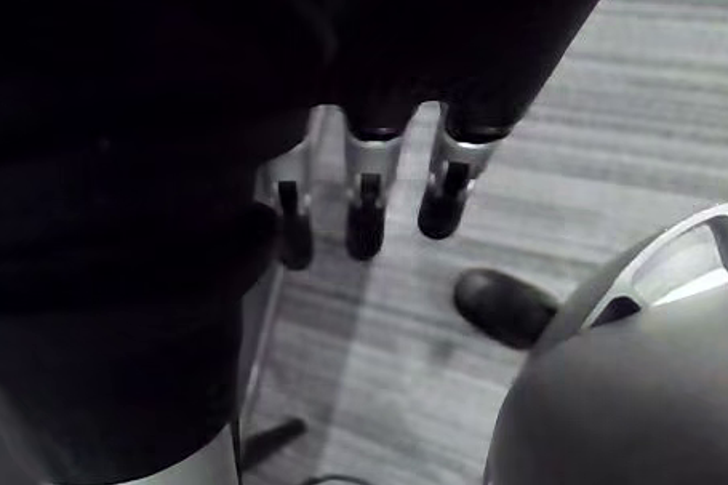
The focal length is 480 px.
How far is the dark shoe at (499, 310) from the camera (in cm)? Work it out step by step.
Actual size ≈ 6.9 cm
Edge pixels: (488, 333), (515, 278)
Size in the image = √((515 − 488)² + (333 − 278)²) = 61 px
Depth = focal length × actual size / size in the image = 480 × 6.9 / 61 = 54.3 cm
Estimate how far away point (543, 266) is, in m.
0.54
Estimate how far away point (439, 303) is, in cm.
57.2
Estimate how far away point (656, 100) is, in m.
0.50
